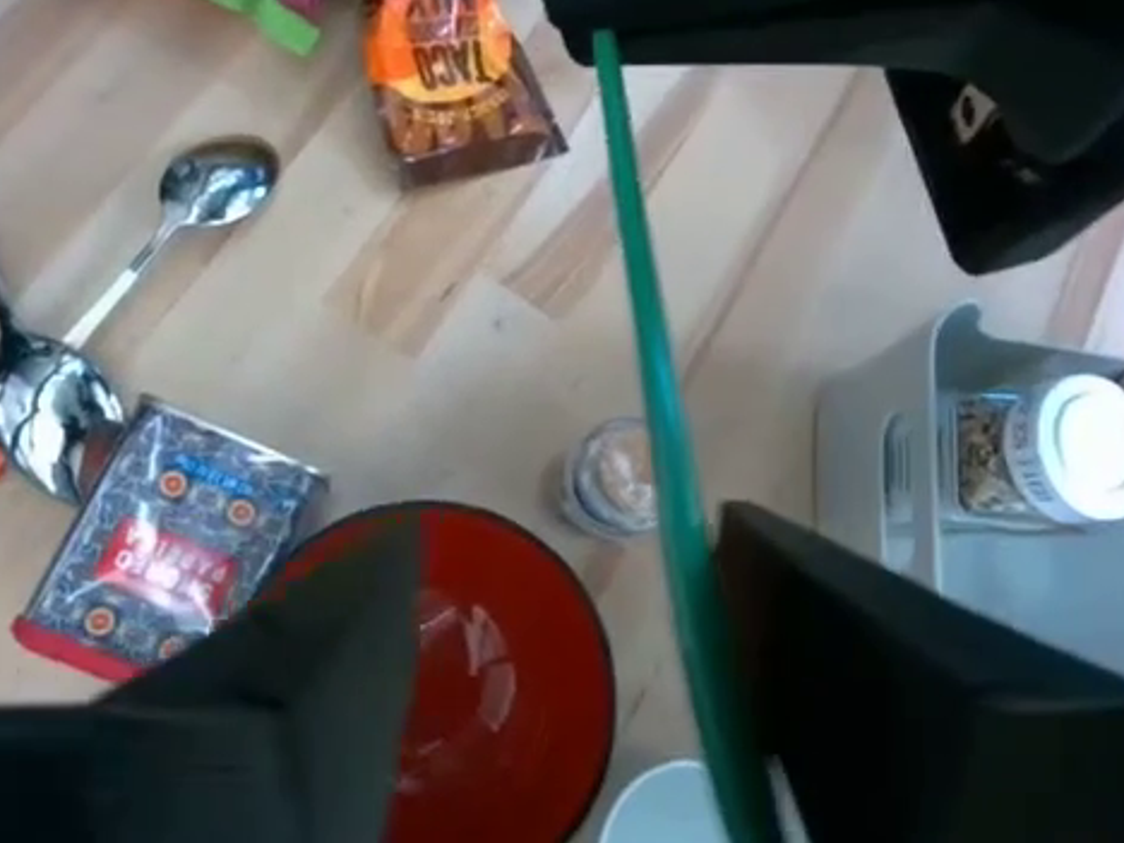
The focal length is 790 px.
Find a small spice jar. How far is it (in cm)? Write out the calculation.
Pixel: (1053, 440)
Edges: (1051, 381), (1058, 523)
Span in the image = √((1058 - 1051)² + (523 - 381)²) = 142 px
Real span ≈ 4.3 cm
Distance from the camera = focal length × real span / span in the image = 790 × 4.3 / 142 = 23.9 cm
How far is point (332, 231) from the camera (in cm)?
31.4
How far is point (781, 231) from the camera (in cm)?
35.8
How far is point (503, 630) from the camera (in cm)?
25.6
